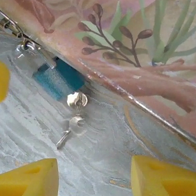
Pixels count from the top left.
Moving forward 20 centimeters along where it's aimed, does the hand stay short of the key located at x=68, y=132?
no
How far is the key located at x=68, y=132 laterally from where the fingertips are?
0.018 meters left
